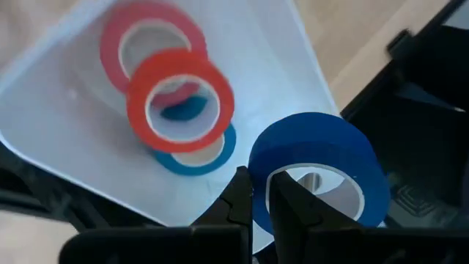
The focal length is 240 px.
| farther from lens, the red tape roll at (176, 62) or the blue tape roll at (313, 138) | The red tape roll. |
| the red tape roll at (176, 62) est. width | 6.1 cm. |
